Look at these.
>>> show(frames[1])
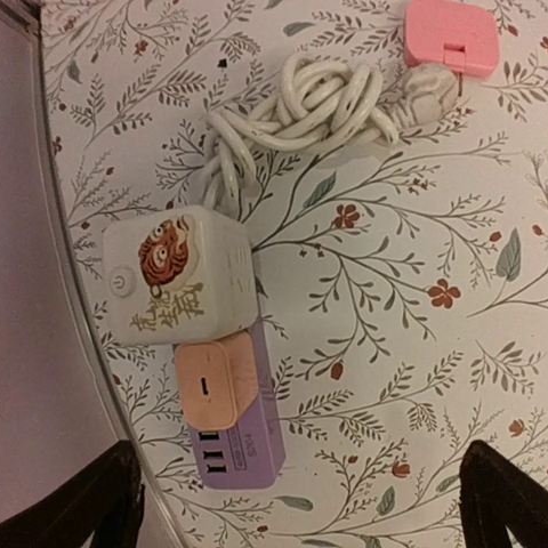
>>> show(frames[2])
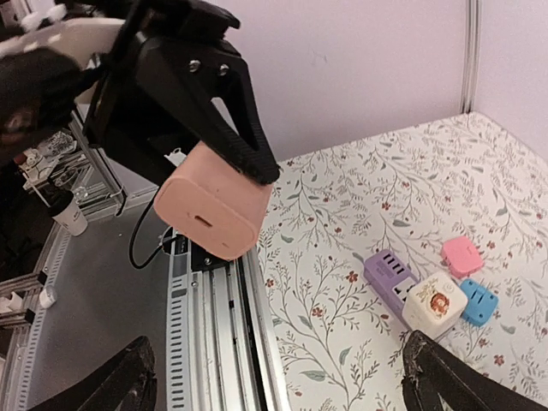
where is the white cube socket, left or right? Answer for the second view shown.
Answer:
right
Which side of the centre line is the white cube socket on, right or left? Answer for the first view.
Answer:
left
